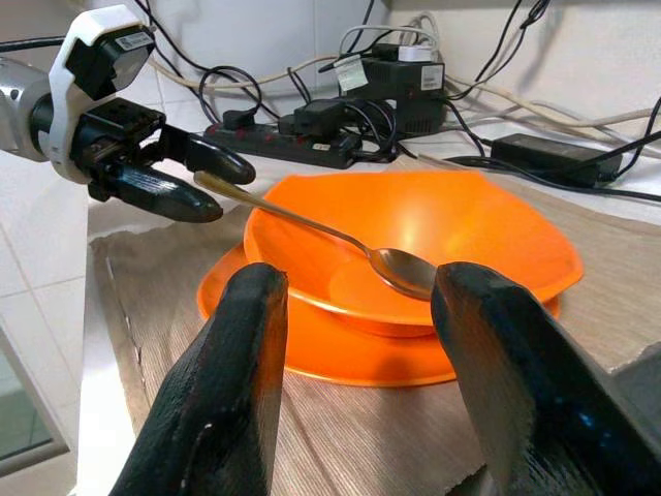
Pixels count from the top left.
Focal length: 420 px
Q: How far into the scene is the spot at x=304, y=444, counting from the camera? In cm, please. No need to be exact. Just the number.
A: 18
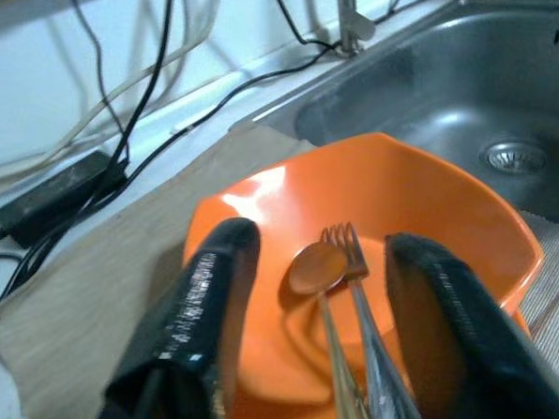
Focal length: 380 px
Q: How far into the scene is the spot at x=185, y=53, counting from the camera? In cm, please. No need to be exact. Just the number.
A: 49
